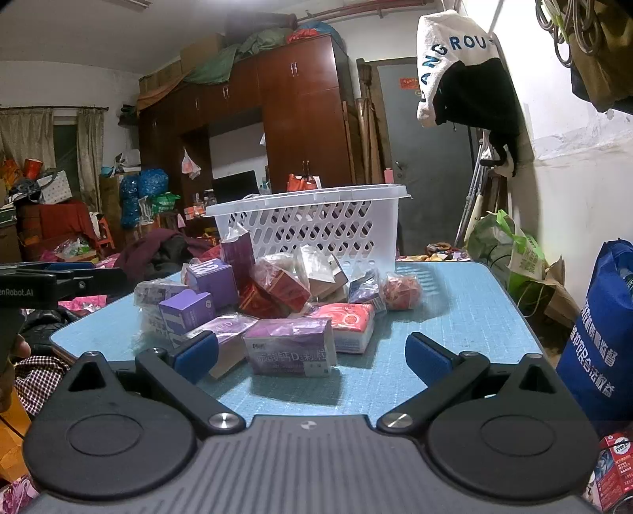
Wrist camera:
Question: What depth does the camera see the spot at pixel 464,321 at (inches)? Just the number.
Answer: 10.5

Question: Find a purple medicine box and give the pixel.
Answer: 291,352

Question: Locate the blue table and estimate the distance from the camera (inches).
Answer: 467,316, 10.8in

